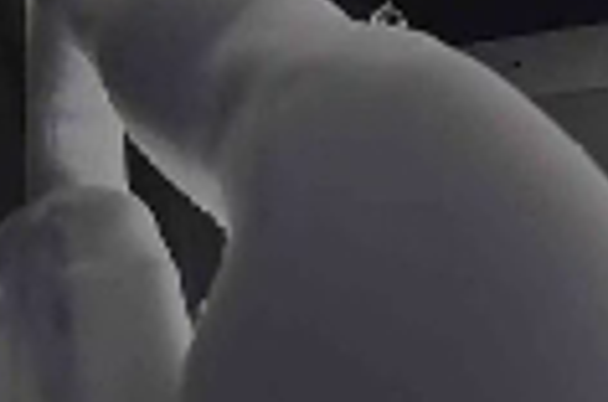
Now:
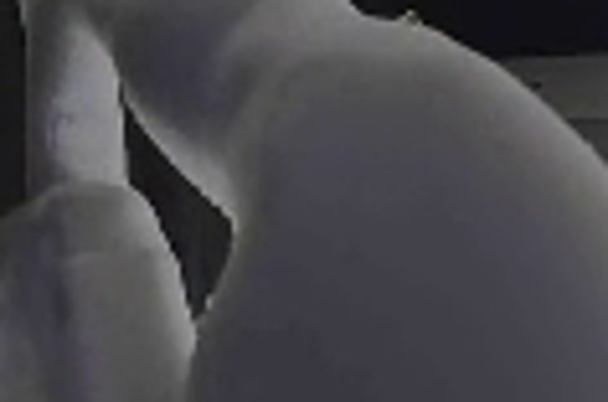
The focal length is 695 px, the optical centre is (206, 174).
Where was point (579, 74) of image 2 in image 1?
[554, 49]
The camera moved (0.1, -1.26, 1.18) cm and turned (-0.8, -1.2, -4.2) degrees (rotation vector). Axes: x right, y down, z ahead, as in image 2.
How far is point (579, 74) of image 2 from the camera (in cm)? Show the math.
In image 1: (554, 49)
Lens distortion: too large to triangulate
Depth: about 249.1 cm
